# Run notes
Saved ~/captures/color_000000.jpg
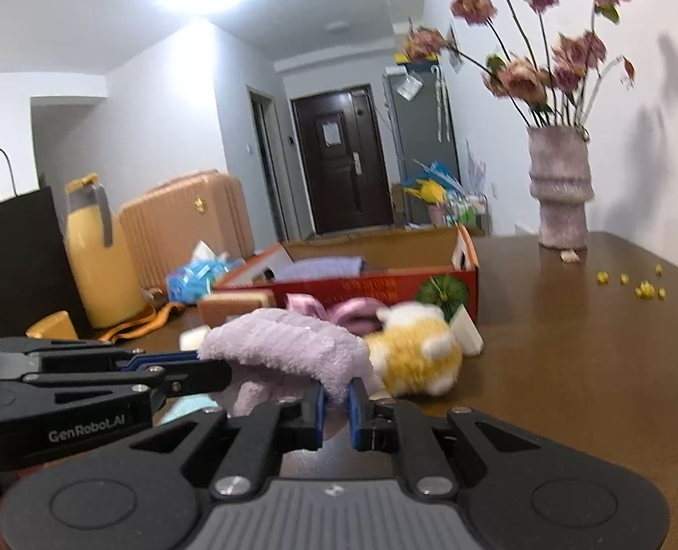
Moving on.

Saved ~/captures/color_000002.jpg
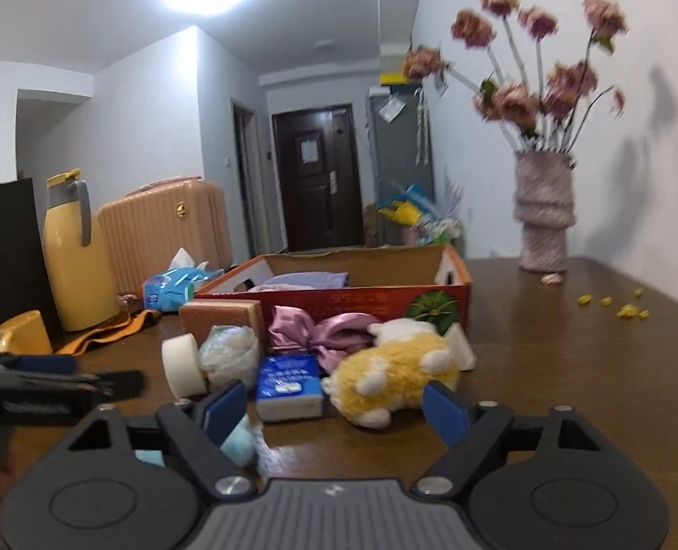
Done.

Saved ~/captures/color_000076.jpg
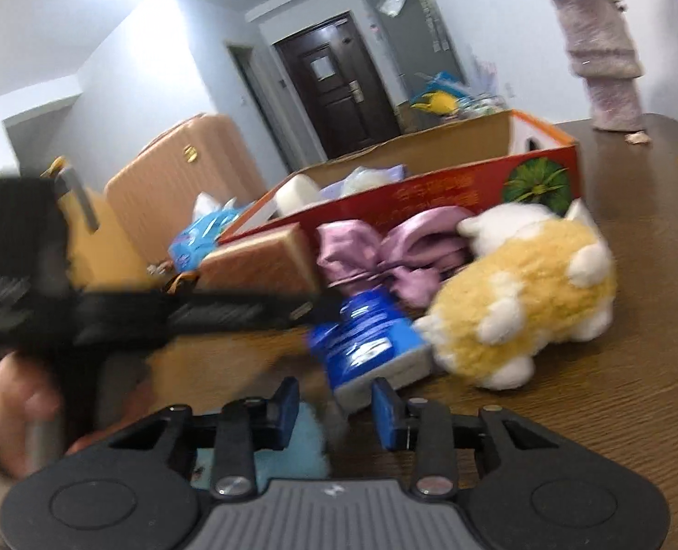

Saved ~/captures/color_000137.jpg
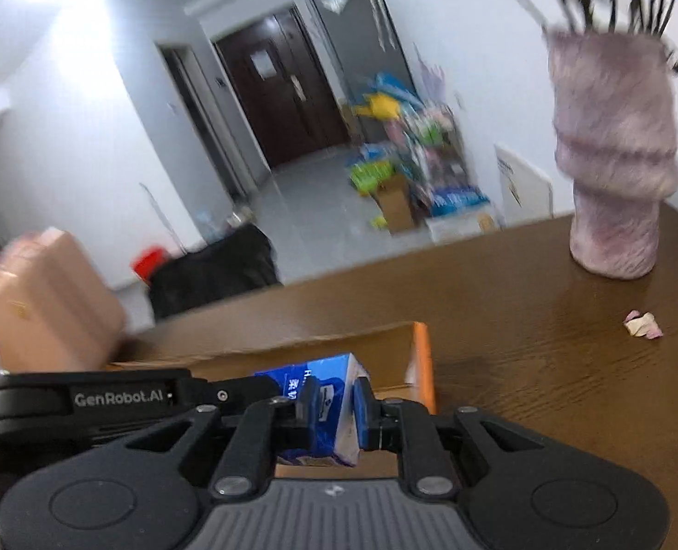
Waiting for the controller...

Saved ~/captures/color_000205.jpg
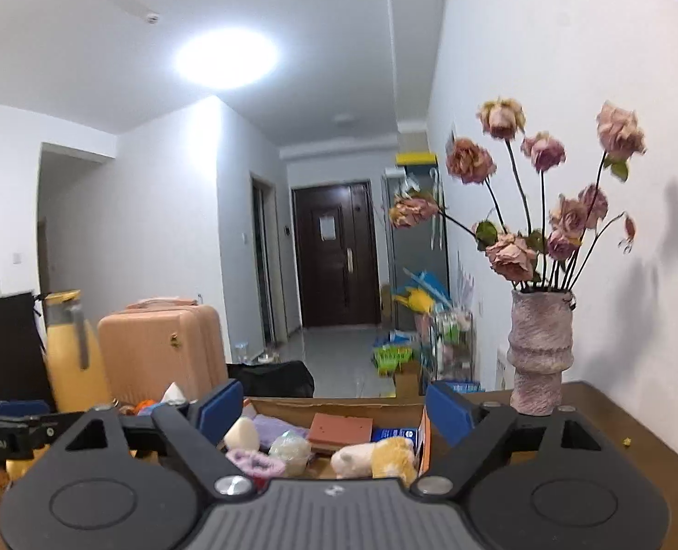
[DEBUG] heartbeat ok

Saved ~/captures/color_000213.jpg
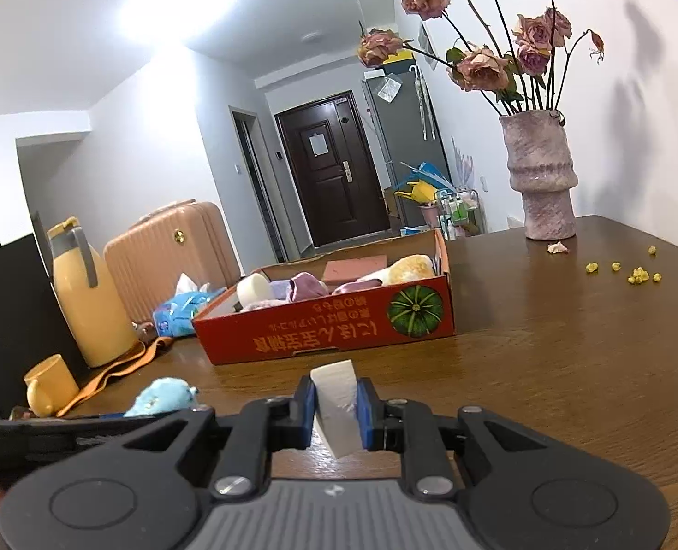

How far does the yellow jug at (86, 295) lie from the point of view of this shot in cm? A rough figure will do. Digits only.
55
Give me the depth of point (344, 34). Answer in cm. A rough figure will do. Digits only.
344
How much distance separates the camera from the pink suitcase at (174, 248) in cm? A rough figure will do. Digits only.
67
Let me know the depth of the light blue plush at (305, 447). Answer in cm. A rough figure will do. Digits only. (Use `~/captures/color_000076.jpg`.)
13
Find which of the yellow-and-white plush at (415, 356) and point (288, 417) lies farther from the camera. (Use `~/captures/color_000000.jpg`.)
yellow-and-white plush at (415, 356)
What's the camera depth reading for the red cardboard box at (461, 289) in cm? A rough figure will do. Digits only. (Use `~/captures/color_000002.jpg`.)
34
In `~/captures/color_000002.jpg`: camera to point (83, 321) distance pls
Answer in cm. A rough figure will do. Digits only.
52
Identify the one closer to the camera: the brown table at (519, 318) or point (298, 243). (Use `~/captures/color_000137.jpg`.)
brown table at (519, 318)
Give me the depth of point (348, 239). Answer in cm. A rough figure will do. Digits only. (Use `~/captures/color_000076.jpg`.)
24
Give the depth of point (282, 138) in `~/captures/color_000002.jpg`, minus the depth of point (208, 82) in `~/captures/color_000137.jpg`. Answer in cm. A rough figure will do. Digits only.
133
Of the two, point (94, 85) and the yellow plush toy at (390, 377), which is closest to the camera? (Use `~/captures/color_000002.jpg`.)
yellow plush toy at (390, 377)
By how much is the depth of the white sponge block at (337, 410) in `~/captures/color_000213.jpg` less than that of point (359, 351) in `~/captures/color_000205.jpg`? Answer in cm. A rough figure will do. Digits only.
360
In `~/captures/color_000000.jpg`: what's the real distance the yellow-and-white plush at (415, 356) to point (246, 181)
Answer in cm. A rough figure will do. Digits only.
321
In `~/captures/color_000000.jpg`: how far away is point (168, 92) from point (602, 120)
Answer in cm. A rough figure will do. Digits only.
330
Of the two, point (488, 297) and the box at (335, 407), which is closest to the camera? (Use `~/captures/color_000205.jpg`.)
box at (335, 407)
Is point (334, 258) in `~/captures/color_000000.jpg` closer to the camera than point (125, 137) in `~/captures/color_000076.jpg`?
yes
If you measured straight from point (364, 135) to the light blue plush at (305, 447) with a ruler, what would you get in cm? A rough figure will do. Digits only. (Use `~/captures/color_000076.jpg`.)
483
